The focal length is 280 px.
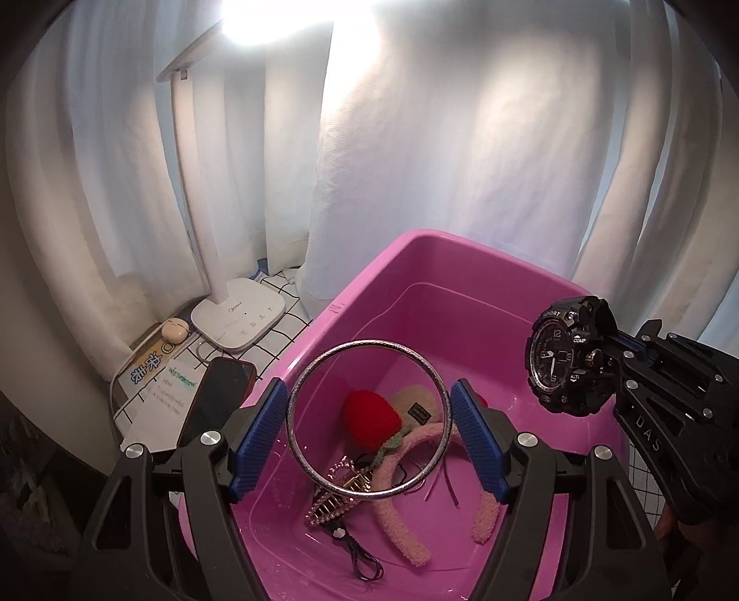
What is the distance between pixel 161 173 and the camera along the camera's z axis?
26.4 centimetres

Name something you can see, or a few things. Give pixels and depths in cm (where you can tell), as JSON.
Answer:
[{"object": "pink tub", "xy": [444, 252], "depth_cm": 31.1}, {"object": "checked cloth", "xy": [282, 333], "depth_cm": 42.8}, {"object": "fuzzy pink headband", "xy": [397, 518], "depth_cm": 22.0}, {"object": "small beige case", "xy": [174, 331], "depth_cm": 39.1}, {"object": "dark cord", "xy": [365, 564]}, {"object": "dark phone", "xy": [220, 398], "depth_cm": 33.5}]

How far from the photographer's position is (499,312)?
317 mm

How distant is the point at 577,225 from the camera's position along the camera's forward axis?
22.7 centimetres

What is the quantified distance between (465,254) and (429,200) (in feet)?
0.292

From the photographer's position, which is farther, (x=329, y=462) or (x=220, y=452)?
(x=329, y=462)

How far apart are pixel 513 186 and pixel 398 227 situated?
0.153 m

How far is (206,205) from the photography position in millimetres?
339

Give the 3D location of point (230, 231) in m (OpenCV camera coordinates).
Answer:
(-0.241, -0.137, 0.438)

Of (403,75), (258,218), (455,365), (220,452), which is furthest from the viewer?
(258,218)

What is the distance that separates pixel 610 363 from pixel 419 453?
0.829 feet

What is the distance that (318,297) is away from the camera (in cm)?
39.0

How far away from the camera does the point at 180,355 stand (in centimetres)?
38.1

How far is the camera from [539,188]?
0.229m

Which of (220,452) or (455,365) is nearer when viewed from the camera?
(220,452)

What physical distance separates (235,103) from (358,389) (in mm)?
458

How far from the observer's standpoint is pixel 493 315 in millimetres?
324

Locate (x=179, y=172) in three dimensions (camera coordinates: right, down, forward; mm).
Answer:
(-247, -180, 276)
